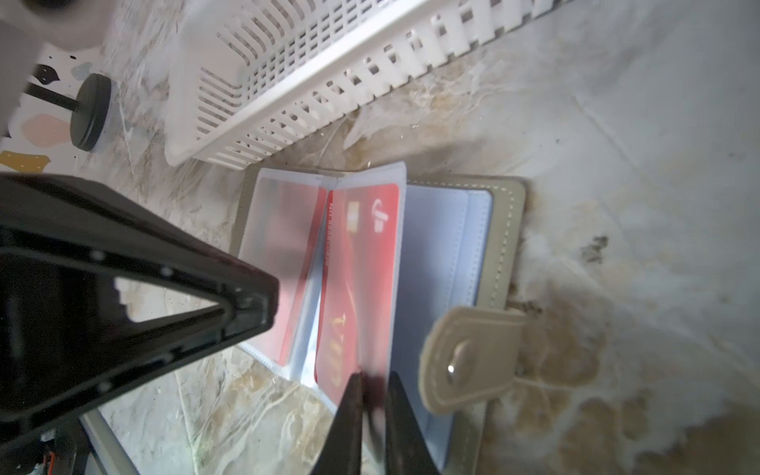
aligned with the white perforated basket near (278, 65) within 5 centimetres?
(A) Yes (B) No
B
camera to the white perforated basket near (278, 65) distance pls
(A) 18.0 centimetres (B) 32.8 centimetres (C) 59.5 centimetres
A
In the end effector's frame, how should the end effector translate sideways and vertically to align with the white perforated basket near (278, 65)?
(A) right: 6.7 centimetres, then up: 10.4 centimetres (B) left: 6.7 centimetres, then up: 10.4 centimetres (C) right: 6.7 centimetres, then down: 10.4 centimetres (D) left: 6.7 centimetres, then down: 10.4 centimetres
B
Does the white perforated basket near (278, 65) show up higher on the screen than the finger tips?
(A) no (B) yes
B
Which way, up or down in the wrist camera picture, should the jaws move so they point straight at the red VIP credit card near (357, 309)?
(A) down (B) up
B
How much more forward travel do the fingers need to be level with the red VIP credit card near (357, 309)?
1.4 centimetres
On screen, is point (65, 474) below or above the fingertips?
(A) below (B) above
A
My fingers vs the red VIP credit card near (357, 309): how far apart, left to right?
Left: 0.7 centimetres
